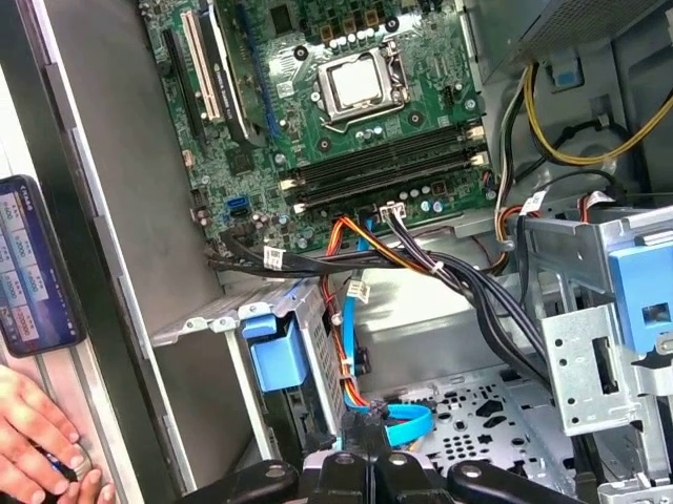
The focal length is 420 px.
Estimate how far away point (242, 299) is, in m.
0.300
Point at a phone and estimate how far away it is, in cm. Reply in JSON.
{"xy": [38, 320], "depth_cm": 39.3}
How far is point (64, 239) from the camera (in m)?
0.203
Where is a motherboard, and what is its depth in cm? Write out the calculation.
Position in the image: (319, 110)
Endpoints: (178, 137), (469, 70)
Span in pixels = √((469 - 178)² + (137 - 70)²) = 299 px
Real span ≈ 24.3 cm
Distance = focal length × real span / span in pixels = 420 × 24.3 / 299 = 34.1 cm
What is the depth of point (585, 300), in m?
0.233
